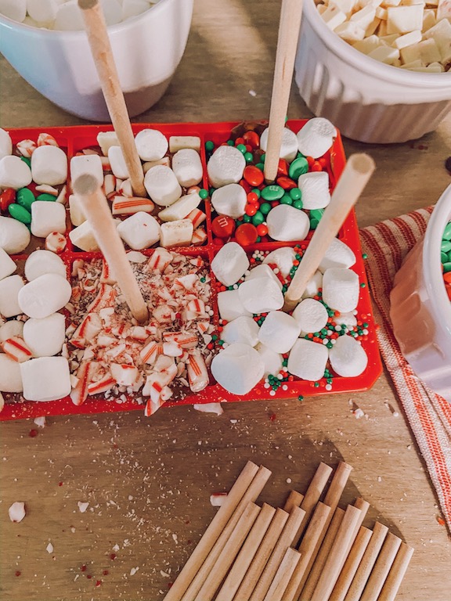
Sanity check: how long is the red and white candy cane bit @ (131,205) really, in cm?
1.7 cm

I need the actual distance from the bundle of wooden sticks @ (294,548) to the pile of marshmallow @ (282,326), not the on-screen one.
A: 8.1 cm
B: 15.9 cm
A

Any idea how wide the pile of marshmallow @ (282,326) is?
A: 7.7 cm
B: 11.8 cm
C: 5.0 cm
C

